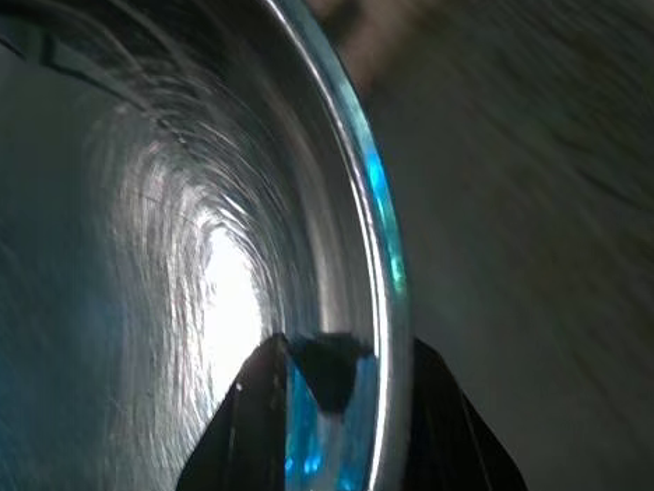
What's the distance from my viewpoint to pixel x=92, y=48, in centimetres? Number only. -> 12.0
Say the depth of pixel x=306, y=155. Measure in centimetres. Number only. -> 9.7
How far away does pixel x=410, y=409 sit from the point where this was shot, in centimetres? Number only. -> 7.8
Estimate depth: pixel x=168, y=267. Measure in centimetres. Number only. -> 11.9
